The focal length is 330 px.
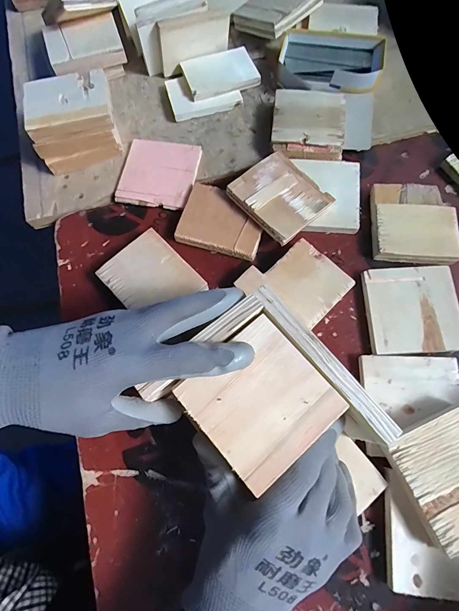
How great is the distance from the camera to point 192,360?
22.1 centimetres

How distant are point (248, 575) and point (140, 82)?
1.803ft

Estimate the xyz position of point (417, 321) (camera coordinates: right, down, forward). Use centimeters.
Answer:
(19.0, 1.6, 33.2)

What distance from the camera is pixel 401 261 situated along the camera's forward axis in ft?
1.158

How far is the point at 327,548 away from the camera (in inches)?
9.15

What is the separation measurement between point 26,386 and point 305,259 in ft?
0.884

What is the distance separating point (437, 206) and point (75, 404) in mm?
396

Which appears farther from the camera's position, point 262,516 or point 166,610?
point 166,610

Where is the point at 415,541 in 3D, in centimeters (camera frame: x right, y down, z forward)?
(15.5, 19.6, 27.4)

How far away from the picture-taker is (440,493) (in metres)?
0.266

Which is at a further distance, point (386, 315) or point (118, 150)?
point (118, 150)

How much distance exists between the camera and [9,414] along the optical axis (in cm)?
21.0

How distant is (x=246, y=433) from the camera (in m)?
0.228

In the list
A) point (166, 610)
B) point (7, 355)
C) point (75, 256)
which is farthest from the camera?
point (75, 256)

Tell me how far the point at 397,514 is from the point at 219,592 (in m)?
0.159

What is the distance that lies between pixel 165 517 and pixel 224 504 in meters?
0.080

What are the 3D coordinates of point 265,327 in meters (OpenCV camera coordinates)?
(0.027, 0.017, 0.252)

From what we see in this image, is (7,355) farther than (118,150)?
No

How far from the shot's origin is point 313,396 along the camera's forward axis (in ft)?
0.774

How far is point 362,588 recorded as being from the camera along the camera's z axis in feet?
0.907

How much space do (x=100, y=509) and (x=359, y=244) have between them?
0.369 m

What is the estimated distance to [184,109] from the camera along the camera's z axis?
0.420m

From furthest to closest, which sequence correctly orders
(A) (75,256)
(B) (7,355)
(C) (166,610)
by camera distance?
(A) (75,256), (C) (166,610), (B) (7,355)
